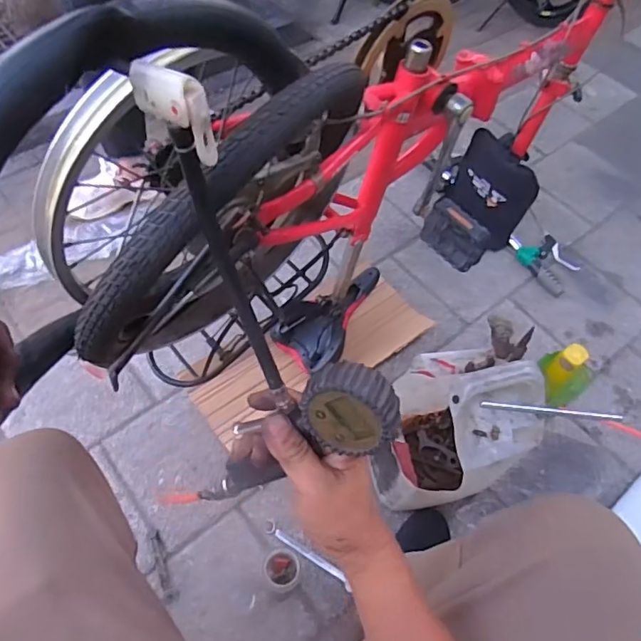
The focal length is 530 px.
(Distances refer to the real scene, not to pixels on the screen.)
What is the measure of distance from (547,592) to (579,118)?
1431mm

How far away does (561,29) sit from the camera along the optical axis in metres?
0.861

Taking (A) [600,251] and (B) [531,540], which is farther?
(A) [600,251]

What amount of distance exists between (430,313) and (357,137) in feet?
2.132

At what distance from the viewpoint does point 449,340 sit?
3.758 feet

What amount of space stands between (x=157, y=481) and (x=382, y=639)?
640 millimetres

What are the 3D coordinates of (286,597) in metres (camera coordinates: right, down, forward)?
(-0.055, 0.447, 0.856)

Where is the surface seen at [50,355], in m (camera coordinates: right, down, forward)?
(-0.227, 0.029, 0.445)

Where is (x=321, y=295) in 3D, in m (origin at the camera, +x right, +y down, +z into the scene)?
(0.002, -0.049, 1.053)

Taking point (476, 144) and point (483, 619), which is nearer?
point (483, 619)

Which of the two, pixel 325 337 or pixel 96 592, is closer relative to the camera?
pixel 96 592

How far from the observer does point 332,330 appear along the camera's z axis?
106.4cm

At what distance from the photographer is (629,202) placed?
137.0cm

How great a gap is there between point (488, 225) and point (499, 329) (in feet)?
1.694

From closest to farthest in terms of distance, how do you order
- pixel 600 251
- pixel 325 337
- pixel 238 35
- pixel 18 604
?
1. pixel 238 35
2. pixel 18 604
3. pixel 325 337
4. pixel 600 251

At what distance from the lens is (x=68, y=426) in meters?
0.988

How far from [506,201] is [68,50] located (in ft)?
3.501

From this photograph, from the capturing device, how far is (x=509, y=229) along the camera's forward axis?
1.230 meters

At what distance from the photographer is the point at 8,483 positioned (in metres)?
0.500

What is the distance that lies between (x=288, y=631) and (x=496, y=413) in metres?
0.472

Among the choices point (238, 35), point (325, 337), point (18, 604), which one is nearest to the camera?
point (238, 35)

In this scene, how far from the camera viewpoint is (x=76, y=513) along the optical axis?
50.4 centimetres

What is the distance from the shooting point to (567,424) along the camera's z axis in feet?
3.444
